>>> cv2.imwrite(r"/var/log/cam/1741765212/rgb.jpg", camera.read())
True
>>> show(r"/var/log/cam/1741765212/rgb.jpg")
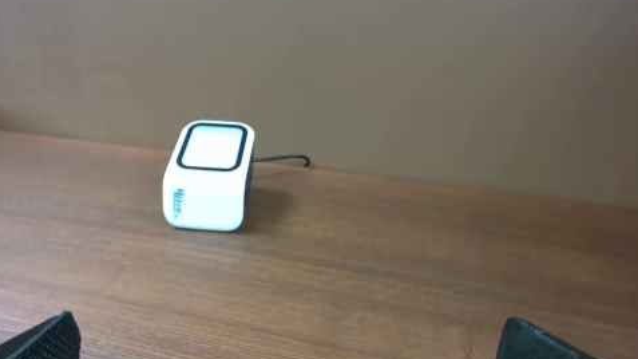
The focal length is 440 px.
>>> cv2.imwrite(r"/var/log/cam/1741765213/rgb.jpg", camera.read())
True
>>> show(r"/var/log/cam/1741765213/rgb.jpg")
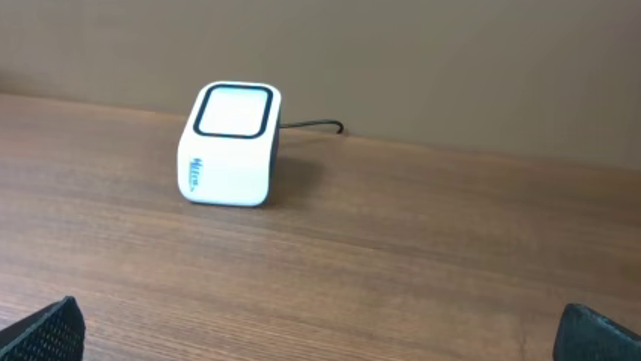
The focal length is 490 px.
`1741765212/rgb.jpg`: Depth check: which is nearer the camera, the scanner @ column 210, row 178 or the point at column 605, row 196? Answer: the scanner @ column 210, row 178
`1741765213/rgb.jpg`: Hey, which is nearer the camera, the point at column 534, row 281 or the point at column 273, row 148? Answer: the point at column 534, row 281
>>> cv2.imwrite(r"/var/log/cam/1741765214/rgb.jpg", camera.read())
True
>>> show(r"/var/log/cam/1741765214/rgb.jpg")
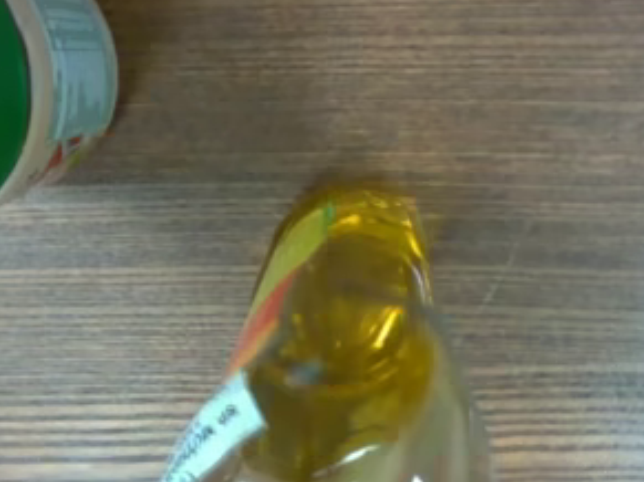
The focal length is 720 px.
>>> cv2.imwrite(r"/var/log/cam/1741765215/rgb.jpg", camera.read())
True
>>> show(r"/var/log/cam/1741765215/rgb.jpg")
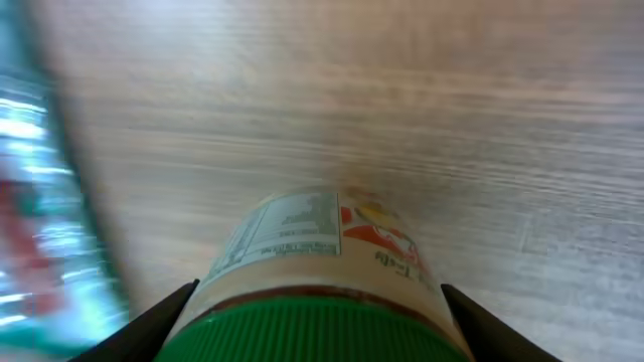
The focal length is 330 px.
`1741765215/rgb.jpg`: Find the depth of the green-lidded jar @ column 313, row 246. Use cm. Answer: 7.5 cm
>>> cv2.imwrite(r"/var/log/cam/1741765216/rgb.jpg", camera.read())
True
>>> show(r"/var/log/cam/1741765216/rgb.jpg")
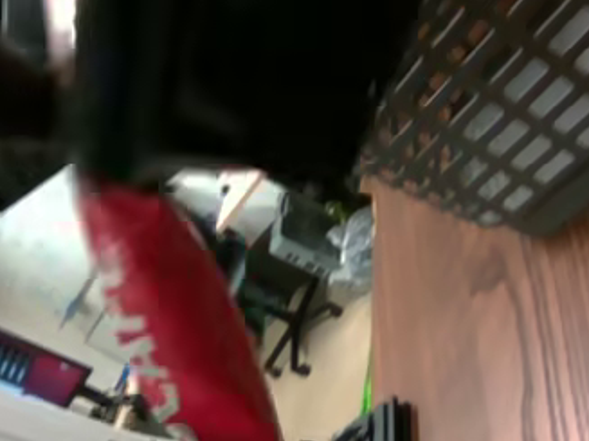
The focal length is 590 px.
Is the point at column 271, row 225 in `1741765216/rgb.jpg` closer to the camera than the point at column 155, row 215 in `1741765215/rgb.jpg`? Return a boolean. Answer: false
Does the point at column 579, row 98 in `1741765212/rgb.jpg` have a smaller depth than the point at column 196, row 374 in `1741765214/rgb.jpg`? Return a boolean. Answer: false
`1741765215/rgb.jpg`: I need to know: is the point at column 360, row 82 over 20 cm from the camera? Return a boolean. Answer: false
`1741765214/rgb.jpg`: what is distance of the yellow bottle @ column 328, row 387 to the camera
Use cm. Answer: 10.6 cm
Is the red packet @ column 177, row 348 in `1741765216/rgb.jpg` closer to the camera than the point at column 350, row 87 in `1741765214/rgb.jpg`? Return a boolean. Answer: true
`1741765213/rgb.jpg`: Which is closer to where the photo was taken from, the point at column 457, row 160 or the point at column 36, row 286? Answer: the point at column 36, row 286
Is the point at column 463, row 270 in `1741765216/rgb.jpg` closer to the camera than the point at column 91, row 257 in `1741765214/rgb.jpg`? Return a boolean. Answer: false
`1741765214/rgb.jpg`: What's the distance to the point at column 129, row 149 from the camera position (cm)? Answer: 20.9 cm
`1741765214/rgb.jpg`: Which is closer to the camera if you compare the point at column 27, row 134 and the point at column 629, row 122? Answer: the point at column 27, row 134
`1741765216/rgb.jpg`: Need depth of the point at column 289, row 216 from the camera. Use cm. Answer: 250.5 cm
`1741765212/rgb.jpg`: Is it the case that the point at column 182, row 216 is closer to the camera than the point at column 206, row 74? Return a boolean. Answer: true
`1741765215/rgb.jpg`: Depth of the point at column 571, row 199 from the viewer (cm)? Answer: 12.7 cm
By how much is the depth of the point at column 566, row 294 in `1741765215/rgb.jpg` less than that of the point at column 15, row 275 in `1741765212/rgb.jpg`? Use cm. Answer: 23.7 cm
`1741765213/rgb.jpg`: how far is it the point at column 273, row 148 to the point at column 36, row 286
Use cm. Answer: 23.4 cm
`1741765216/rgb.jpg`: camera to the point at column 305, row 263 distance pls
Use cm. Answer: 248.9 cm
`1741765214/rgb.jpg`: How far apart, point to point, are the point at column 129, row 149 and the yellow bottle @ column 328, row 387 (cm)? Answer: 12.7 cm
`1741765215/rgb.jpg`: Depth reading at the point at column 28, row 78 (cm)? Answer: 15.1 cm
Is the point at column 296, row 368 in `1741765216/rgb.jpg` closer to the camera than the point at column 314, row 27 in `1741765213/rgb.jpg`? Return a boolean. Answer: false
